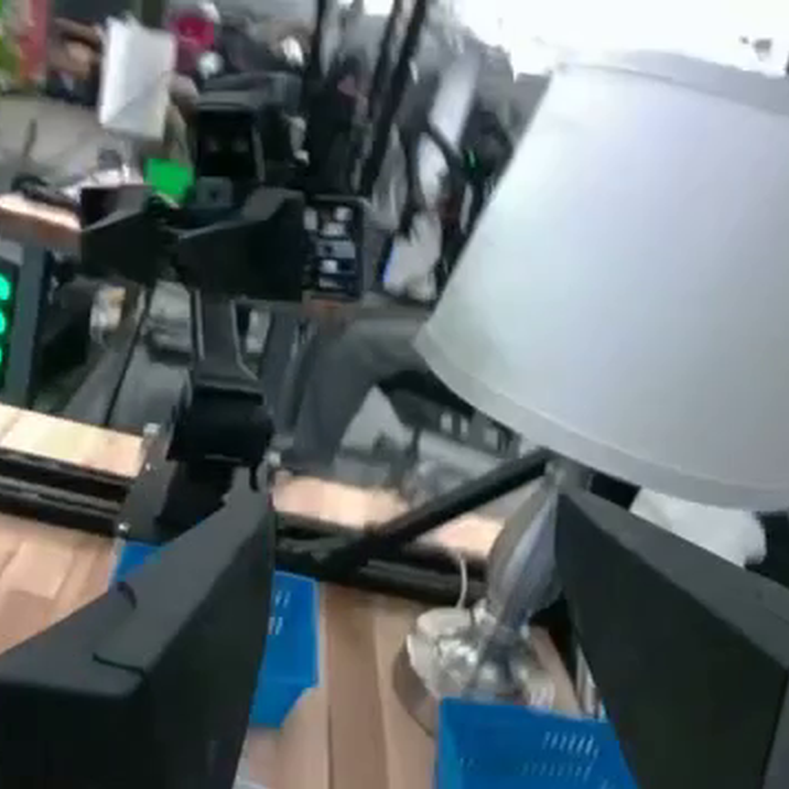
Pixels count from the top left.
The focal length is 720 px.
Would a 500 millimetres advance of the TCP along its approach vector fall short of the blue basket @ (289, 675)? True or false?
False
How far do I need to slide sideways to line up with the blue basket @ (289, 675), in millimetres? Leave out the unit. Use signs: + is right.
-60
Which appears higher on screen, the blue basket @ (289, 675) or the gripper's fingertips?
The gripper's fingertips
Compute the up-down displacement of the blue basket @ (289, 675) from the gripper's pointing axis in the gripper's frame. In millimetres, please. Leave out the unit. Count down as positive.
293
